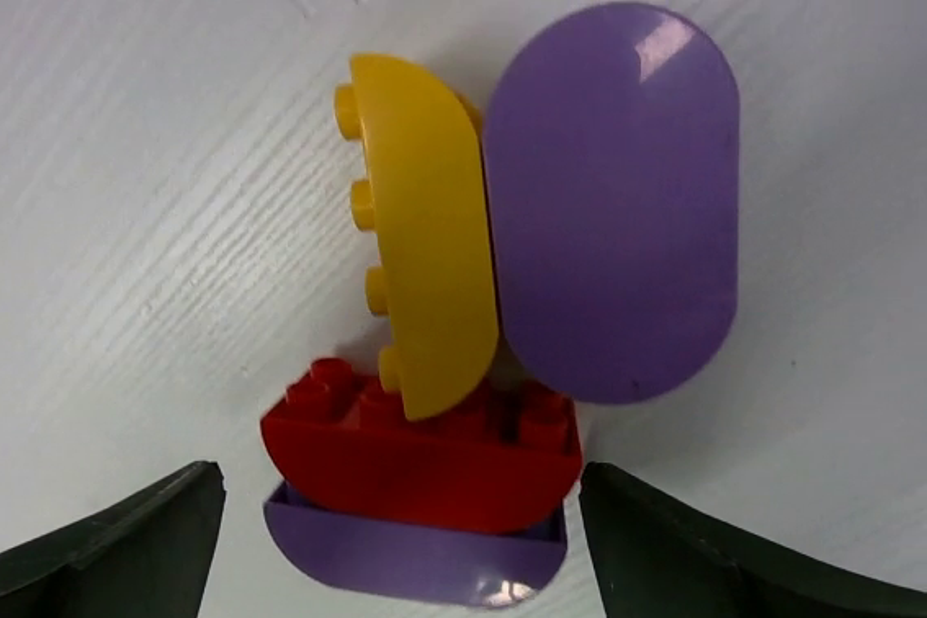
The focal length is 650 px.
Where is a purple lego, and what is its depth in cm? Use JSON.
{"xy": [612, 120], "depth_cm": 9.8}
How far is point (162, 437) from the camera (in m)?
0.173
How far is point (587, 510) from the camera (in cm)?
14.4
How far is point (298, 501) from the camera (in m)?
0.138
